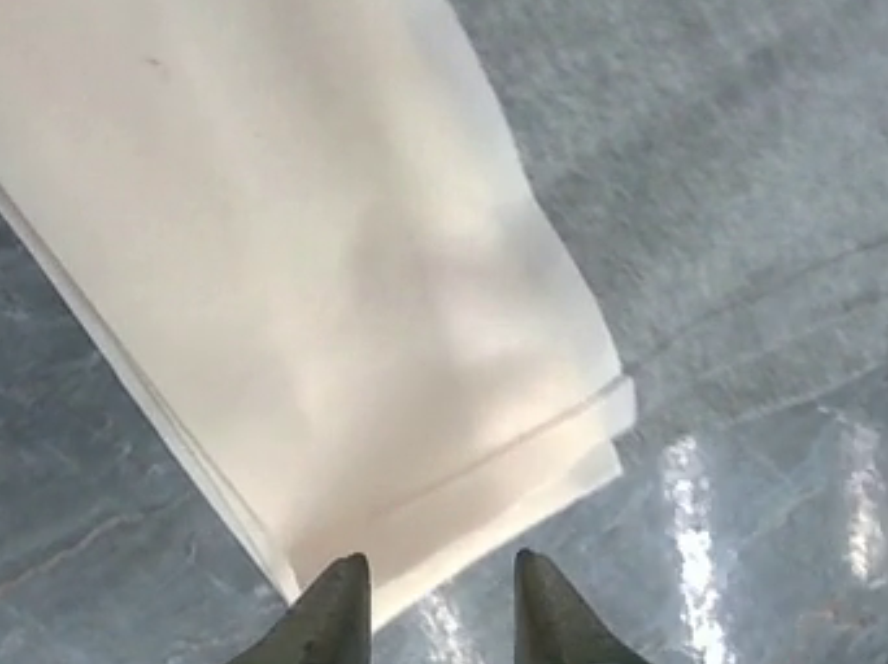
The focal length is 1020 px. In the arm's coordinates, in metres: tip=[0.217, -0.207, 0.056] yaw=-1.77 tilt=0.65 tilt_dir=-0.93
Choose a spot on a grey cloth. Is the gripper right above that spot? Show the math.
Grey cloth: at (785, 53)
Where the gripper would land: (326, 464)
Gap right in the image ~ 0.099 m
Gap up in the image ~ 0.069 m
Image right, in the arm's axes = (cos(yaw), sin(yaw)) = (cos(-1.77), sin(-1.77)) = (-0.198, -0.980)
Image up, in the arm's axes = (-sin(yaw), cos(yaw)) = (0.980, -0.198)
Move = gap right * image right + gap up * image up = 0.099 * (-0.198, -0.980) + 0.069 * (0.980, -0.198) = (0.048, -0.111) m
Target = tip + move = (0.217, -0.207) + (0.048, -0.111) = (0.265, -0.318) m
Distance to move = sqrt(0.048**2 + (-0.111)**2) = 0.121 m
Lined up (within 0.02 m)? 0.121 >= 0.02, so no
